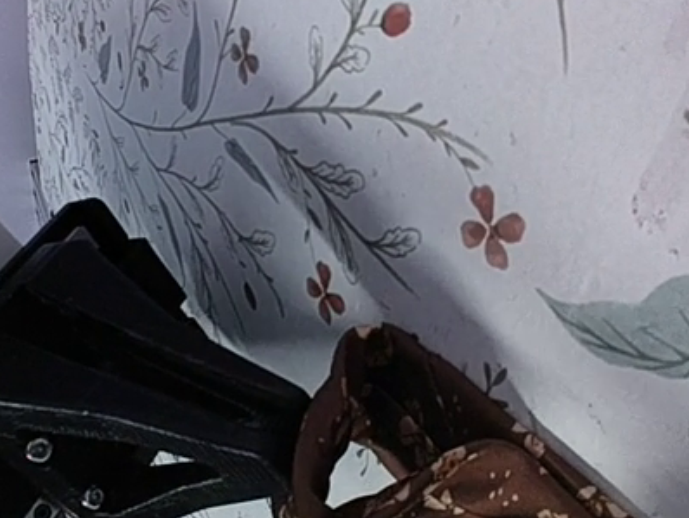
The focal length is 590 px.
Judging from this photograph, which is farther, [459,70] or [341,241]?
[341,241]

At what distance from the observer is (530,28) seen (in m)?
0.07

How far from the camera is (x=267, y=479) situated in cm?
10.2

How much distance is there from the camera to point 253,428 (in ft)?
0.34

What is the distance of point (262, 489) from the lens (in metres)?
0.10

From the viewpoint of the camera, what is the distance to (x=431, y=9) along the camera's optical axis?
8.8 cm

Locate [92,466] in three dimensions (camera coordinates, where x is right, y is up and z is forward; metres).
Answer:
(-0.061, -0.052, 0.130)

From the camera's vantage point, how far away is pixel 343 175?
0.12 meters

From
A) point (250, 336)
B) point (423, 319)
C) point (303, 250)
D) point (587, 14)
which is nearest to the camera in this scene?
point (587, 14)

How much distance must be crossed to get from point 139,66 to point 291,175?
0.379ft

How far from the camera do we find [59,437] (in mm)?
124

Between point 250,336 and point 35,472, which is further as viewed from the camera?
point 250,336

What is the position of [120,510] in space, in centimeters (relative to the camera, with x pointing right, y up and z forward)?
(-5.4, -6.3, 12.9)

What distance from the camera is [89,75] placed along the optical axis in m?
0.29

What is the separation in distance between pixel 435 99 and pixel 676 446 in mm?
64

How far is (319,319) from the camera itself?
0.14 metres

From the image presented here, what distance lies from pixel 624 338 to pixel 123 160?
237mm

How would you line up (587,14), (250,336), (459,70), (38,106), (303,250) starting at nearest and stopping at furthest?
1. (587,14)
2. (459,70)
3. (303,250)
4. (250,336)
5. (38,106)

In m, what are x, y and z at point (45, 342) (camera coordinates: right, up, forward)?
(-0.075, -0.021, 0.134)

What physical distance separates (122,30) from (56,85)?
7.55 inches

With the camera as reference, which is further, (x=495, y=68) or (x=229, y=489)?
(x=229, y=489)

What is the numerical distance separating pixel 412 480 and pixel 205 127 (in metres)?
0.12

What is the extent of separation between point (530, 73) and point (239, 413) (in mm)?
82
